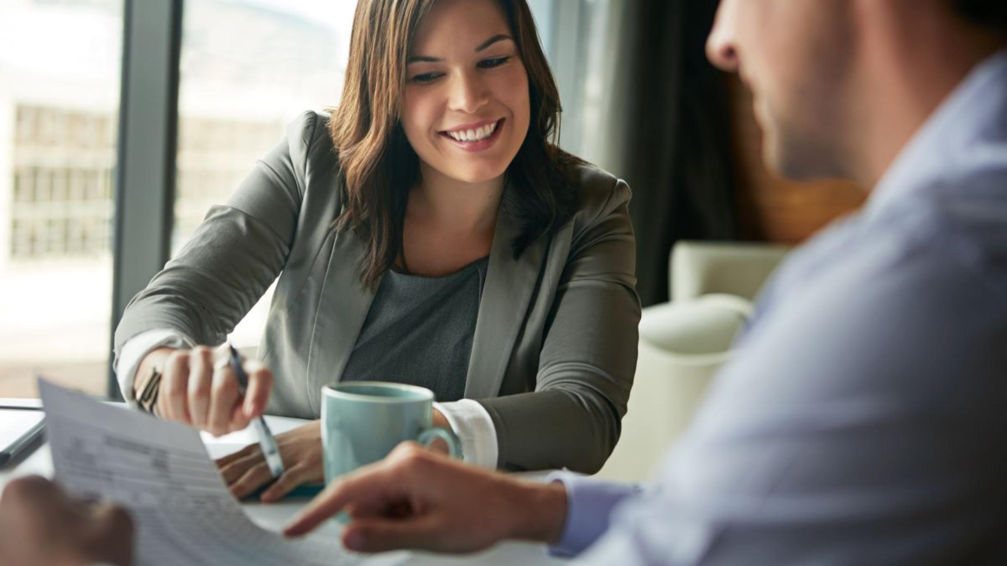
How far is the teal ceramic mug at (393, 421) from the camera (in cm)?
82.1
